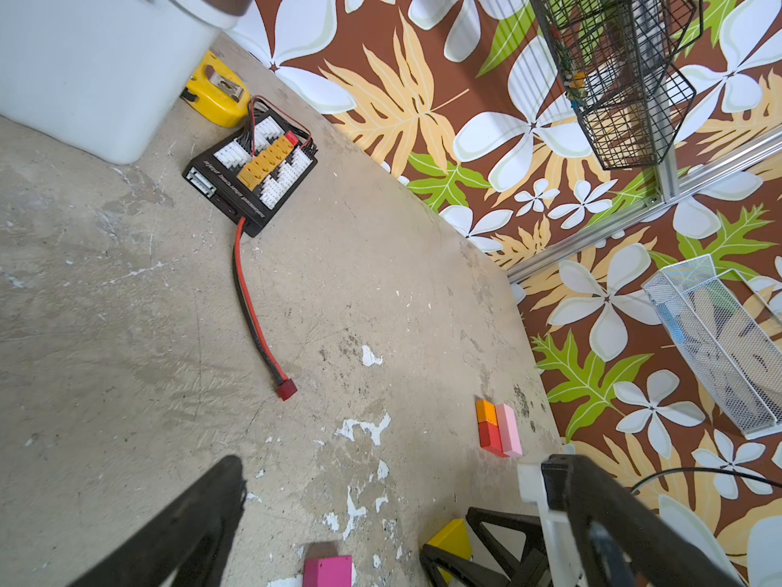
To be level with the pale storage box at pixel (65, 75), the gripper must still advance 135 mm.
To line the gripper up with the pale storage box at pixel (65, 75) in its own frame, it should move 170 mm to the left and 104 mm up.
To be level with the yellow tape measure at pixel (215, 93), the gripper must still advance 271 mm.
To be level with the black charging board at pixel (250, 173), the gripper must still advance 234 mm.
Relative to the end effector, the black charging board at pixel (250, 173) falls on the left.
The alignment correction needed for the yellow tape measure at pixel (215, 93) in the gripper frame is 163 mm to the left and 103 mm up.
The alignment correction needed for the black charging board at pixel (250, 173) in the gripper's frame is 129 mm to the left and 45 mm up.
